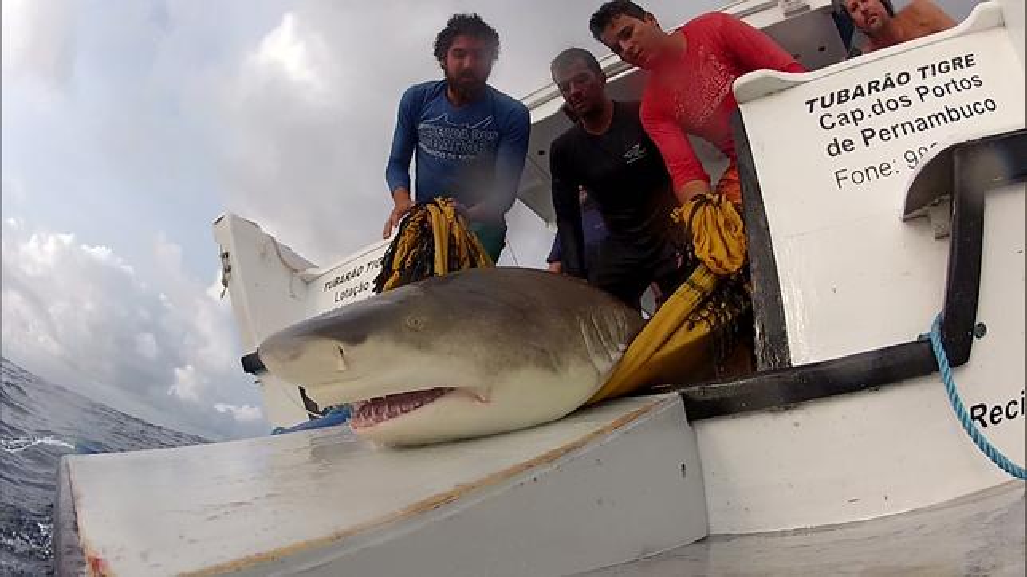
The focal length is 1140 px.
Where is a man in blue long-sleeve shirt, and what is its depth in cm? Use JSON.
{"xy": [461, 136], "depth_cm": 436.8}
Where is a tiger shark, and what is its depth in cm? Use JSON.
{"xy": [460, 354], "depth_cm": 262.9}
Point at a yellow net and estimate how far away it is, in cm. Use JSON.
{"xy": [689, 303], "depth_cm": 308.7}
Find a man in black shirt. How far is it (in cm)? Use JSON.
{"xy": [613, 185], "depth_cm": 422.6}
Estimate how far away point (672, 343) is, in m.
3.075
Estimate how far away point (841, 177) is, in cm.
278.1
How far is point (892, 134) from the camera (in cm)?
275.9
